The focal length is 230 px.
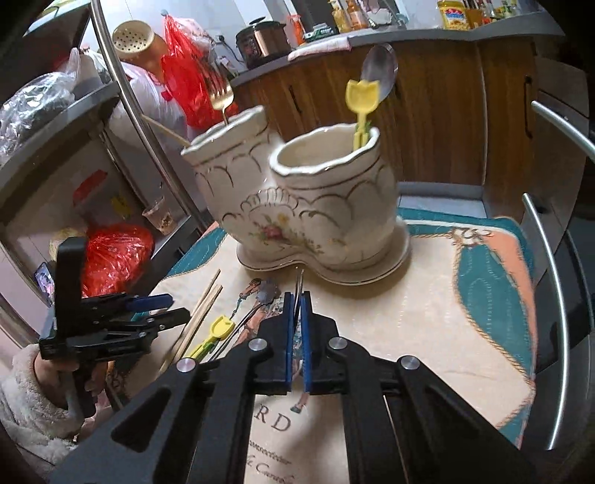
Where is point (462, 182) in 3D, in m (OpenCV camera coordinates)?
(0.774, -0.283, 0.818)

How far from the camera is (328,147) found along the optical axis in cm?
17.5

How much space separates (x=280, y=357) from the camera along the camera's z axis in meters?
0.076

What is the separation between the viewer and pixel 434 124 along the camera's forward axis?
0.707m

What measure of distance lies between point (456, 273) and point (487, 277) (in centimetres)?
3.1

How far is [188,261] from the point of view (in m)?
0.316

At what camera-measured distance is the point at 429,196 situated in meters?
0.969

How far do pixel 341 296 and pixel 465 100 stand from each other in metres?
0.936

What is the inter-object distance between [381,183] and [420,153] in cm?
93.0

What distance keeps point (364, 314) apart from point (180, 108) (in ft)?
2.972

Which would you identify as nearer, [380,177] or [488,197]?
[380,177]

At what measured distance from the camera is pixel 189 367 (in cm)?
6.4

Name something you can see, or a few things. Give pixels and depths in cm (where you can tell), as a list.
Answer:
- holder (327,209): 13.8 cm
- fork (298,294)

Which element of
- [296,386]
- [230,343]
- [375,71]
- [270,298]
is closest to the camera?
[375,71]

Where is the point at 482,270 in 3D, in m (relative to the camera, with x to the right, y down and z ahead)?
(0.164, 0.023, 0.149)

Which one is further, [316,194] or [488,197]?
[488,197]

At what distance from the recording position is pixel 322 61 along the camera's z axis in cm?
71.8

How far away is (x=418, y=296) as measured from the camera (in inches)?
6.42
